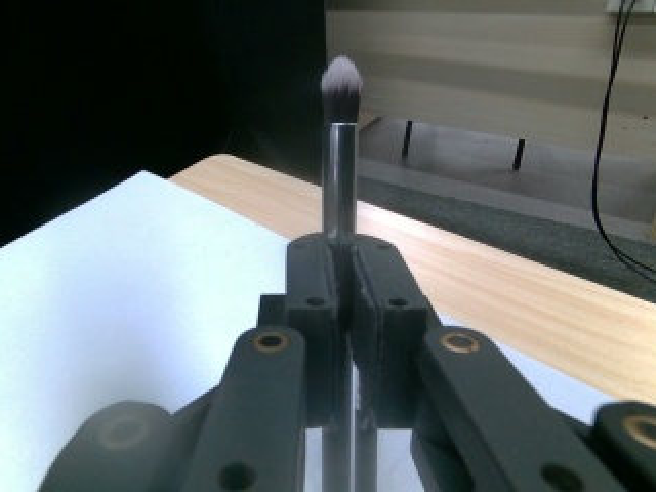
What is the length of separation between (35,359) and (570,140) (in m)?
1.331

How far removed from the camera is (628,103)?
1121mm

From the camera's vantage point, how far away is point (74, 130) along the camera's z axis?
834 millimetres

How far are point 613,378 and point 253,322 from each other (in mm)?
215

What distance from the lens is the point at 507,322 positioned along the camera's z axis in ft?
0.985

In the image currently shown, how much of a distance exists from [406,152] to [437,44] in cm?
58.8

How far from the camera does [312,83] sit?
1238 millimetres

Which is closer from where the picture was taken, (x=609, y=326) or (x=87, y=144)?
(x=609, y=326)

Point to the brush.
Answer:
(339, 154)

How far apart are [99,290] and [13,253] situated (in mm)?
126

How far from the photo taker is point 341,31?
4.812 ft

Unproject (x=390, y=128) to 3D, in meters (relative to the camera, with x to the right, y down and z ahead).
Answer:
(0.279, -0.536, 2.046)

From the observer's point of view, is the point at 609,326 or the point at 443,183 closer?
the point at 609,326

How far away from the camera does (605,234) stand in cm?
126.2

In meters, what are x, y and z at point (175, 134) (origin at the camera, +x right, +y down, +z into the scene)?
(-0.364, -0.265, 1.034)

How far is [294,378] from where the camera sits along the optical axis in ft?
0.197

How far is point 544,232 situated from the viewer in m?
1.380
